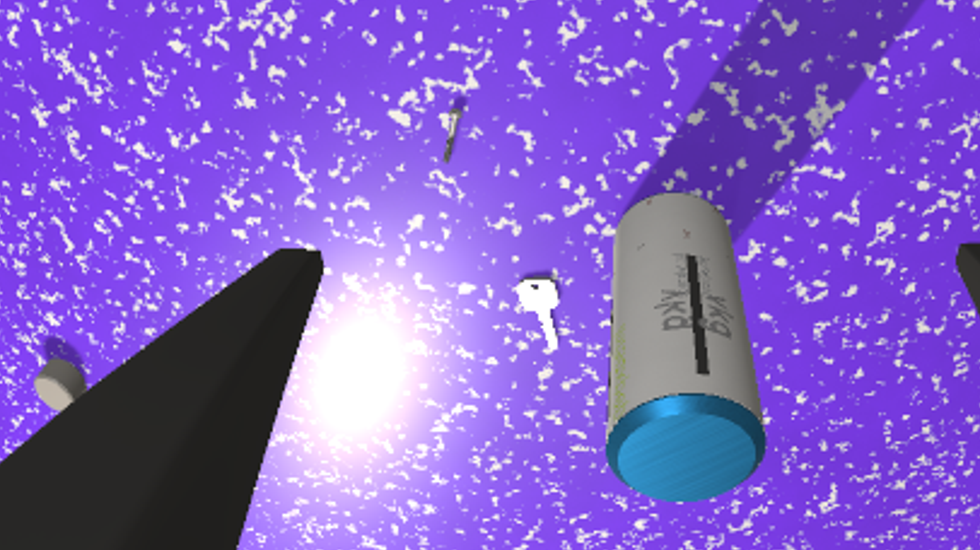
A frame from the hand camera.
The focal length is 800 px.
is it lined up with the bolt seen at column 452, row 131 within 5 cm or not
No
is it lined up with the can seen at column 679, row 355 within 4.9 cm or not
No
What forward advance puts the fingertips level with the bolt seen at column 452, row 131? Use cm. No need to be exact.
Approx. 22 cm
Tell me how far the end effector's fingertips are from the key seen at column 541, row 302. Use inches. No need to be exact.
Approx. 11 in
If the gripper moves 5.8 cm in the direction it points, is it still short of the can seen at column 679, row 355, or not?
Yes
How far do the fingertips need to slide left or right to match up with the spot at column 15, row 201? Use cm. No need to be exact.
Left 33 cm
